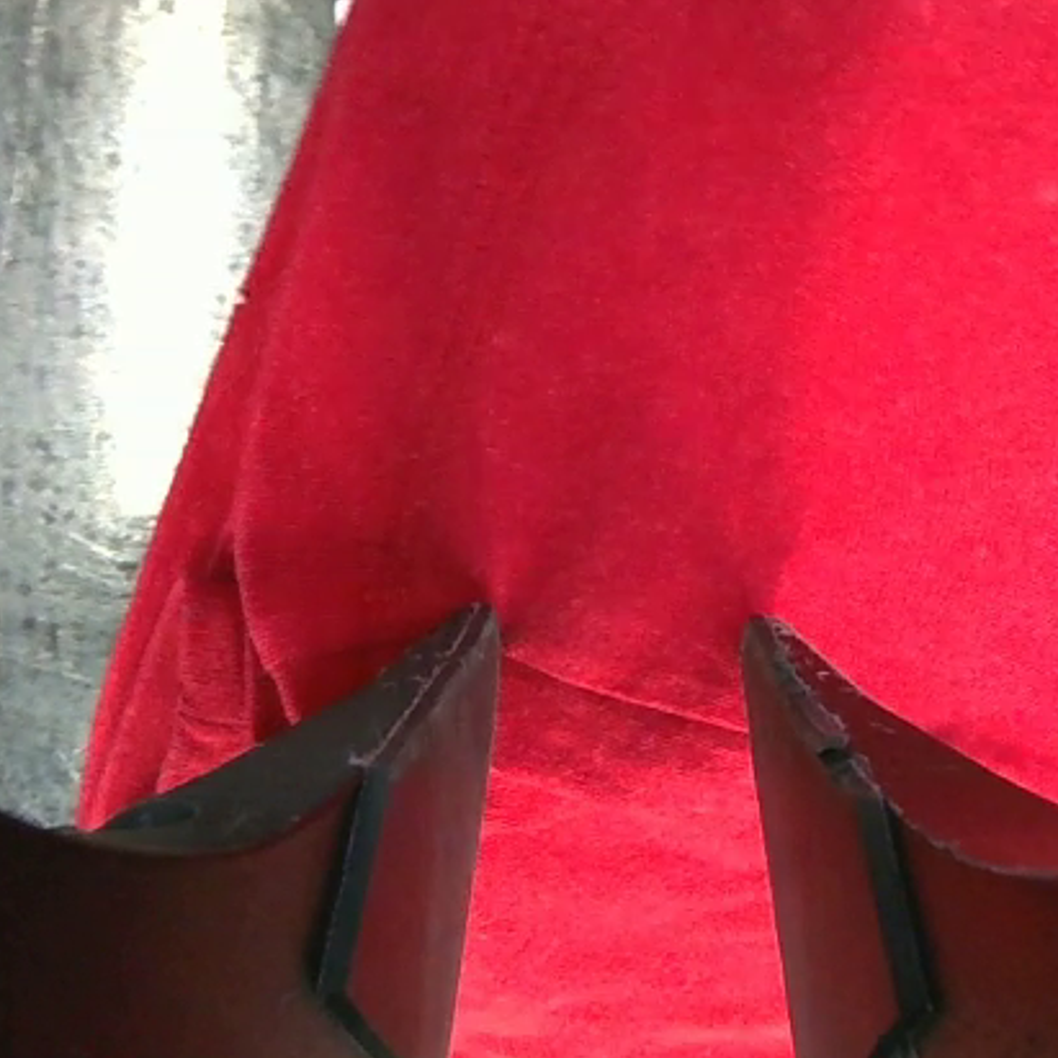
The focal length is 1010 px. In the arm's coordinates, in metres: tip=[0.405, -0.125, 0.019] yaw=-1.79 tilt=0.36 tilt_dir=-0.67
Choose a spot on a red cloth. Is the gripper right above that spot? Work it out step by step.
Red cloth: at (891, 266)
Where the gripper would land: (620, 635)
Offset right in the image ~ 0.035 m
Offset up in the image ~ 0.054 m
Image right, in the arm's axes = (cos(yaw), sin(yaw)) = (cos(-1.79), sin(-1.79)) = (-0.217, -0.976)
Image up, in the arm's axes = (-sin(yaw), cos(yaw)) = (0.976, -0.217)
Move = offset right * image right + offset up * image up = 0.035 * (-0.217, -0.976) + 0.054 * (0.976, -0.217) = (0.045, -0.046) m
Target = tip + move = (0.405, -0.125) + (0.045, -0.046) = (0.450, -0.171) m
Distance to move = sqrt(0.045**2 + (-0.046)**2) = 0.064 m
Lined up (within 0.02 m)? 0.064 >= 0.02, so no
